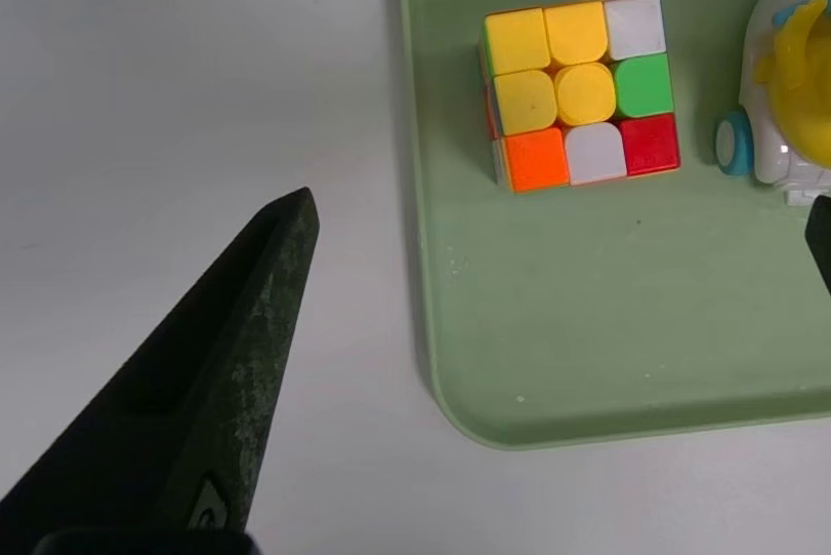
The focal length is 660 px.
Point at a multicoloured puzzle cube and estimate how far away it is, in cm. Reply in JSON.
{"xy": [576, 64], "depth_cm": 20.6}
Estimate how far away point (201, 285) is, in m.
0.10
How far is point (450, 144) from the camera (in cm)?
26.0
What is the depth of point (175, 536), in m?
0.06
